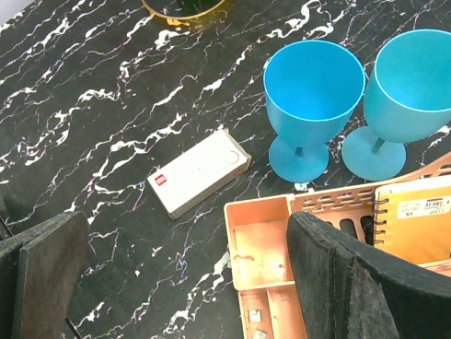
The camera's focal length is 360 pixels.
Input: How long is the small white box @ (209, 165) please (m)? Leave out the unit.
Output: 0.12
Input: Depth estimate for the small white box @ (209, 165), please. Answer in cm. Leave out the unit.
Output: 44
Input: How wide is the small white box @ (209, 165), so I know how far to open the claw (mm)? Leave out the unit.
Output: 60
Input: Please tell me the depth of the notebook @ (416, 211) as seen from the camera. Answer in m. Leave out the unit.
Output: 0.35
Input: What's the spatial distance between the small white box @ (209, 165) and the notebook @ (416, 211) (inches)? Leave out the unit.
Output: 9
